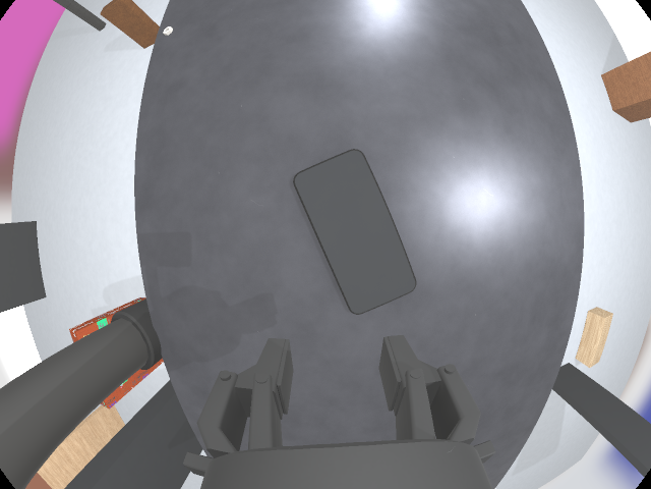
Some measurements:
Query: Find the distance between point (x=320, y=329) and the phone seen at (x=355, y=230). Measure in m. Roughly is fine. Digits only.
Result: 0.11
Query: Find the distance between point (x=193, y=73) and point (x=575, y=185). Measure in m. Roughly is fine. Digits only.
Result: 0.53
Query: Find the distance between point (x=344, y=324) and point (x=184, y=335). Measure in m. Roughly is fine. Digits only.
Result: 0.20
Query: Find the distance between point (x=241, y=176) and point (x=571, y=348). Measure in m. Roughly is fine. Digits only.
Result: 2.48
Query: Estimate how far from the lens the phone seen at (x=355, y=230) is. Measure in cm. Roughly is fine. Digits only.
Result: 22
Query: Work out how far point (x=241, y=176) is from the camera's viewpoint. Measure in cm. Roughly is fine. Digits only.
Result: 23
